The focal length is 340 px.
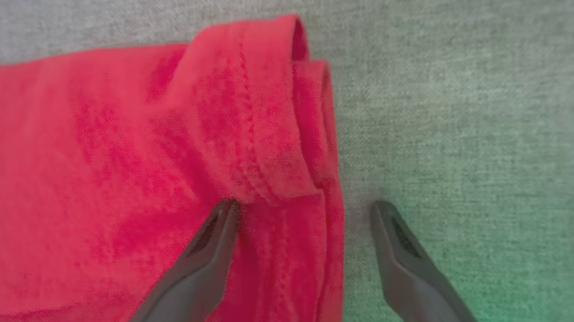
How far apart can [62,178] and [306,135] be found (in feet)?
0.25

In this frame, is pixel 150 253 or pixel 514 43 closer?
pixel 514 43

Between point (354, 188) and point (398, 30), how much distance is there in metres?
0.04

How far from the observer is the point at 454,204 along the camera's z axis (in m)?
0.09

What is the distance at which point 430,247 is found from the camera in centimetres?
8.9

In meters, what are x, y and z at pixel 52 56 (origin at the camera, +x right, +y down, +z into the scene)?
(-0.079, -0.035, 0.115)

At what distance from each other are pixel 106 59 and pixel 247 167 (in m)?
0.06

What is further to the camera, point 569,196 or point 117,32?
point 117,32

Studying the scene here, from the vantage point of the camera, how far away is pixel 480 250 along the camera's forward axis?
8.6 cm

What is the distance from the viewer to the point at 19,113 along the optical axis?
10.9 cm

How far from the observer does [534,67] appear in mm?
79

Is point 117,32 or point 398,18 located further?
point 117,32

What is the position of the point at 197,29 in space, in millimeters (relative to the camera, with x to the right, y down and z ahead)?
(-27, -39, 102)

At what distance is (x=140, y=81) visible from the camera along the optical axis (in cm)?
9.6

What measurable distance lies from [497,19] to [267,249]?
0.274 ft

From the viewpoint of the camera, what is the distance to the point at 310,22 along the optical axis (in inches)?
3.67

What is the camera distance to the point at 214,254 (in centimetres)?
8.0

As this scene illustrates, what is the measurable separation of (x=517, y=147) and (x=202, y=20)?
9.3cm

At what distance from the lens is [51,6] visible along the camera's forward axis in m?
0.12

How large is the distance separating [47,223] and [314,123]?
9.1cm

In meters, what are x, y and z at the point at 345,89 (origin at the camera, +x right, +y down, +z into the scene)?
(0.016, -0.020, 0.092)
